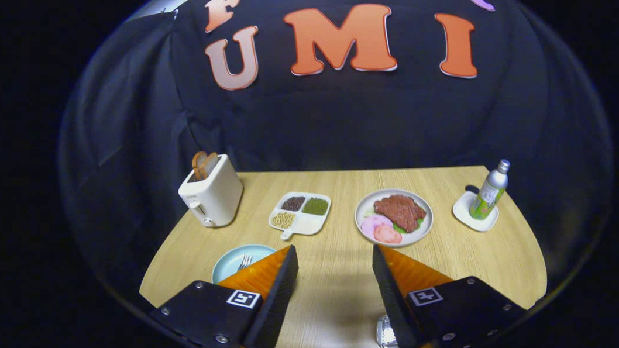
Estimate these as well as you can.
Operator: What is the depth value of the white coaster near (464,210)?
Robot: Looks like 39.9 centimetres.
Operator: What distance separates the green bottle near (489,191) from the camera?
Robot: Estimated at 29.9 centimetres.
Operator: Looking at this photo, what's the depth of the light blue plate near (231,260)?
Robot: Depth: 40.2 centimetres.
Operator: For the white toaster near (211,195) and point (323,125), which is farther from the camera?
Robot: Probably point (323,125).
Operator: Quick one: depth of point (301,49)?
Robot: Roughly 52.9 centimetres.
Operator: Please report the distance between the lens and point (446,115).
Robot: I'd estimate 53.5 centimetres.
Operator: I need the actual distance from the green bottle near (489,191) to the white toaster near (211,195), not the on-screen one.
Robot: approx 70.3 centimetres
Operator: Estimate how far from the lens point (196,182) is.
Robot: 51.4 centimetres.
